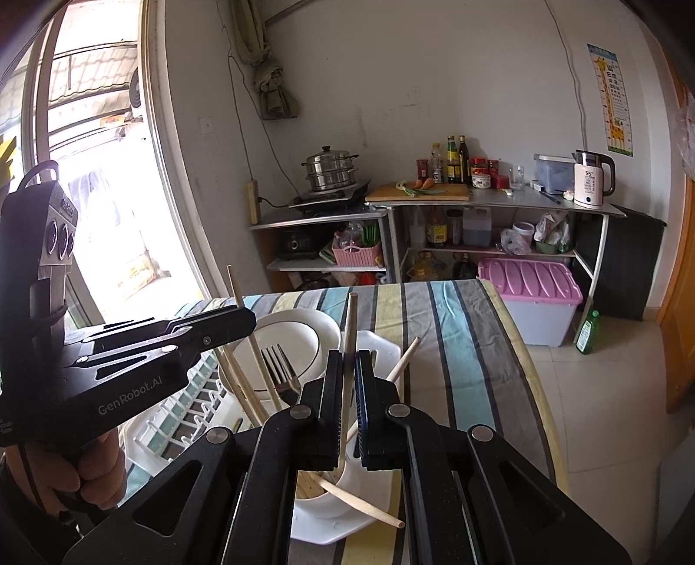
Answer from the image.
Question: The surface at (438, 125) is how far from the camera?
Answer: About 115.1 cm.

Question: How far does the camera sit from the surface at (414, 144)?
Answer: About 125.4 cm.

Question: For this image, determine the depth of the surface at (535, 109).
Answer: About 87.0 cm.

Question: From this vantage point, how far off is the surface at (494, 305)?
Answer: About 40.4 cm.

